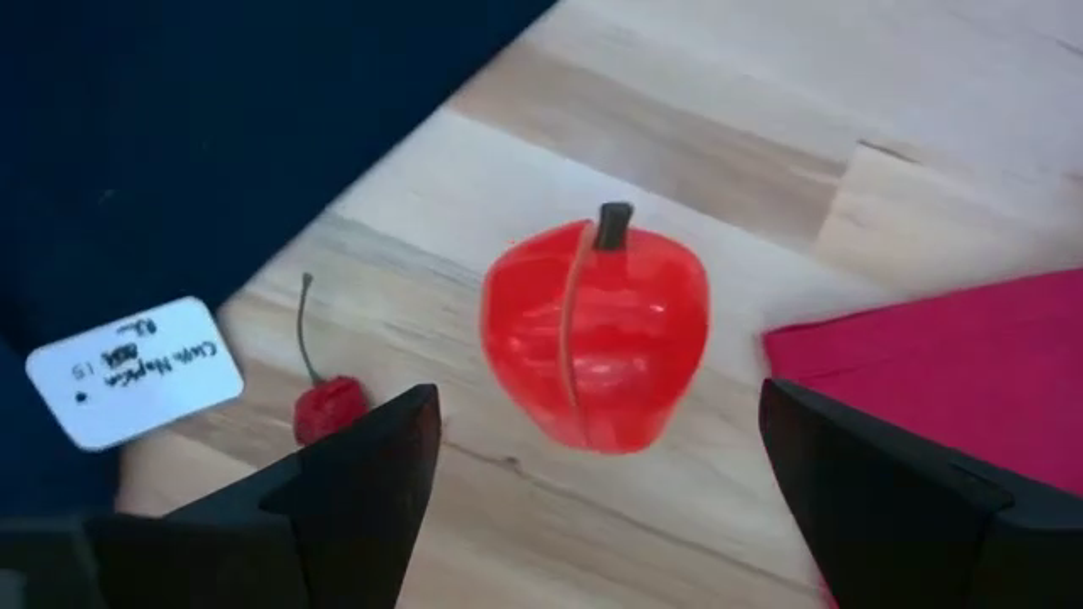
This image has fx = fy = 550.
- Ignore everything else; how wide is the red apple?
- approximately 5.4 cm
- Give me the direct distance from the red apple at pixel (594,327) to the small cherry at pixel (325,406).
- approximately 9.0 cm
